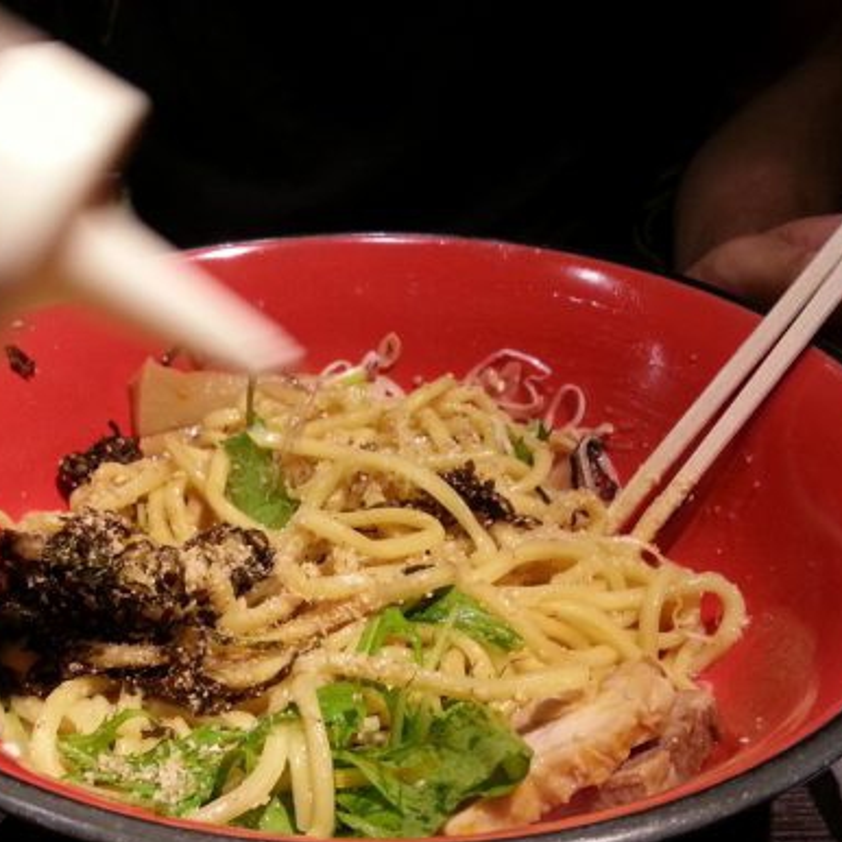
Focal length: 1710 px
- farther from lens, the chashu slice located at (579, 749) or the bottle nozzle located at (166, 295): The chashu slice
- length estimate for the bottle nozzle located at (166, 295): 3.6 centimeters
